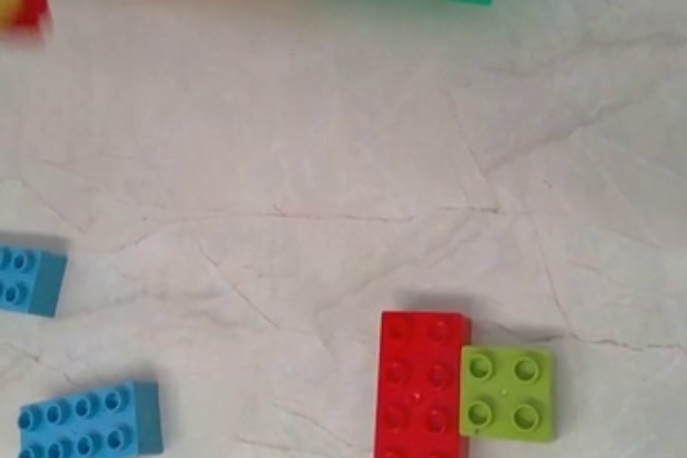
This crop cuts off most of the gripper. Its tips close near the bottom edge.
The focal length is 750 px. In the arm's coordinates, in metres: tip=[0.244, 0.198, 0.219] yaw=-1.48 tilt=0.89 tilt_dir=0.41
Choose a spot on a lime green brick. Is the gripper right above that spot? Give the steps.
Lime green brick: at (506, 382)
Where the gripper would land: (534, 452)
Error right in the picture ~ -0.005 m
Error up in the picture ~ 0.024 m
Picture right, in the arm's axes = (cos(yaw), sin(yaw)) = (cos(-1.48), sin(-1.48)) = (0.091, -0.996)
Picture up, in the arm's axes = (-sin(yaw), cos(yaw)) = (0.996, 0.091)
Move = error right * picture right + error up * picture up = -0.005 * (0.091, -0.996) + 0.024 * (0.996, 0.091) = (0.023, 0.007) m
Goal = tip + move = (0.244, 0.198) + (0.023, 0.007) = (0.267, 0.205) m
Distance to move = sqrt(0.023**2 + 0.007**2) = 0.024 m
Lined up (within 0.02 m)? 0.024 >= 0.02, so no
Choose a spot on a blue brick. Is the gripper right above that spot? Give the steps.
Blue brick: at (107, 422)
Where the gripper would land: (534, 452)
Error right in the picture ~ -0.178 m
Error up in the picture ~ 0.013 m
Picture right, in the arm's axes = (cos(yaw), sin(yaw)) = (cos(-1.48), sin(-1.48)) = (0.091, -0.996)
Picture up, in the arm's axes = (-sin(yaw), cos(yaw)) = (0.996, 0.091)
Move = error right * picture right + error up * picture up = -0.178 * (0.091, -0.996) + 0.013 * (0.996, 0.091) = (-0.003, 0.178) m
Goal = tip + move = (0.244, 0.198) + (-0.003, 0.178) = (0.241, 0.376) m
Distance to move = sqrt((-0.003)**2 + 0.178**2) = 0.178 m
Lined up (within 0.02 m)? 0.178 >= 0.02, so no
